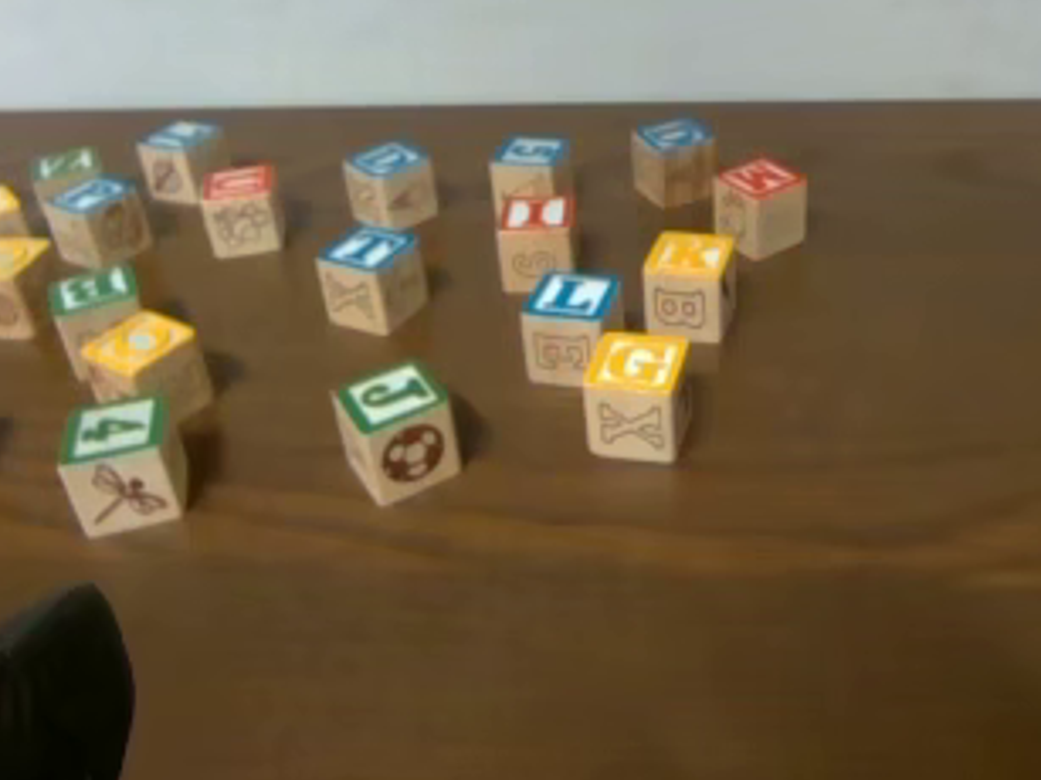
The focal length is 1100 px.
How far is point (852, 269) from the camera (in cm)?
46.1
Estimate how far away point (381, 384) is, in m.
0.354
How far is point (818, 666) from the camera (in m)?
0.291
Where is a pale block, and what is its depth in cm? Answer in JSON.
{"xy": [388, 405], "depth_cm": 34.6}
